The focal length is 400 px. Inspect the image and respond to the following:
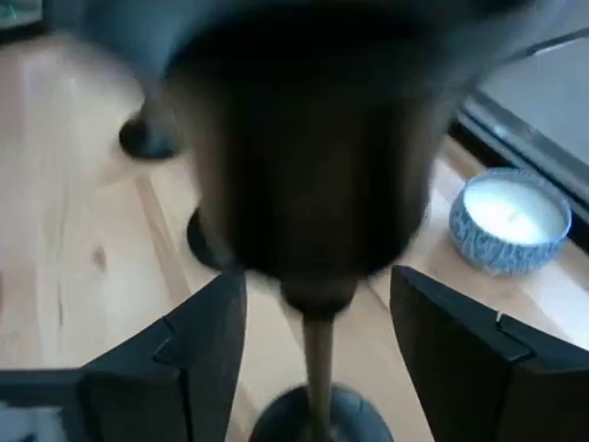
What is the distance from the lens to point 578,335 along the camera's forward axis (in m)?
0.22

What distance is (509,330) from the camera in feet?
0.23

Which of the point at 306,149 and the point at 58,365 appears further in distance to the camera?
the point at 58,365

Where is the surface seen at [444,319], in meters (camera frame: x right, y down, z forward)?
(0.029, 0.019, 0.077)

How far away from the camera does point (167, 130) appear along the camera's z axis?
32.5cm

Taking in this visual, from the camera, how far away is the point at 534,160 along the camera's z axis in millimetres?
277

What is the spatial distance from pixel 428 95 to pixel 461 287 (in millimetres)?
204

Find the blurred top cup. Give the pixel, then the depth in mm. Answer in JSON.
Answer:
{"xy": [309, 135], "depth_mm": 59}

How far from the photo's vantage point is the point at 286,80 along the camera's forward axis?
0.06 meters

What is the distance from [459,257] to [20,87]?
44.5cm

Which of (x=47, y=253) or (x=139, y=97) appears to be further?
(x=139, y=97)

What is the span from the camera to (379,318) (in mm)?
229

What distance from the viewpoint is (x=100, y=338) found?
0.23m

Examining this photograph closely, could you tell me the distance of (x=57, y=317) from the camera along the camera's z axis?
237 millimetres

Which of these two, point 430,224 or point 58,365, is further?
point 430,224

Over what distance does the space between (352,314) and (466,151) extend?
168 mm

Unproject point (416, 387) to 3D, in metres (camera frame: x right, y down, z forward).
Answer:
(0.028, 0.038, 0.090)

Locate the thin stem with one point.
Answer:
[315,356]

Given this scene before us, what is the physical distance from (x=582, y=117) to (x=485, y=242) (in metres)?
1.88
